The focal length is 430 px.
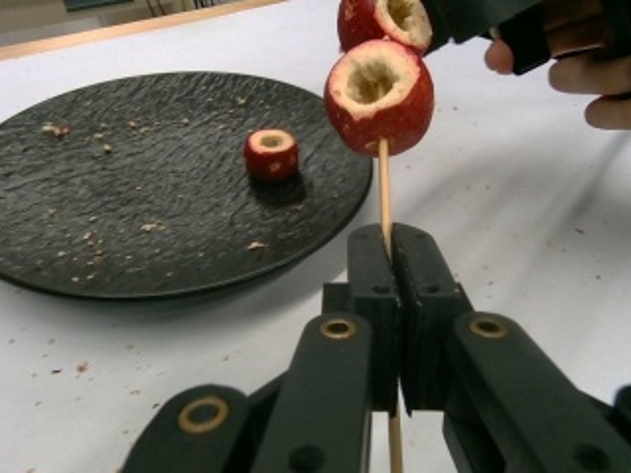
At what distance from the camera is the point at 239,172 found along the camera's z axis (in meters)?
0.247

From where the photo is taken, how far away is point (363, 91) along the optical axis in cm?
10.7

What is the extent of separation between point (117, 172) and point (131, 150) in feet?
0.075

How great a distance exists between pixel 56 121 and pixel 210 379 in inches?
7.62

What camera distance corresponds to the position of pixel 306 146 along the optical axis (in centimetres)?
26.3

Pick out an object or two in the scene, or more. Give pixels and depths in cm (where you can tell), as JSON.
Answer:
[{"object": "loose fruit", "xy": [271, 154], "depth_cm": 22.9}, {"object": "thin wooden skewer", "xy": [383, 194]}]

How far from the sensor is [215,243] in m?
0.198

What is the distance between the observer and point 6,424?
0.490ft

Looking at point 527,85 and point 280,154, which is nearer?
point 280,154

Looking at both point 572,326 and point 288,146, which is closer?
point 572,326

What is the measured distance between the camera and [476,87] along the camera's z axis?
1.221 ft

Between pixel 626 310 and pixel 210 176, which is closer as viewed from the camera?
pixel 626 310

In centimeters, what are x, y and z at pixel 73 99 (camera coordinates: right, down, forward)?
(-15.1, -8.6, 27.6)

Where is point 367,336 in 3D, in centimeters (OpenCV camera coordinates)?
(0.8, 1.6, 6.8)

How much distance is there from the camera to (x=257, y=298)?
0.192 meters

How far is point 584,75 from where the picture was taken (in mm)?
198

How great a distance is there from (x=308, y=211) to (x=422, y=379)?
0.142 metres

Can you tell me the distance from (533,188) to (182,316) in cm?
21.9
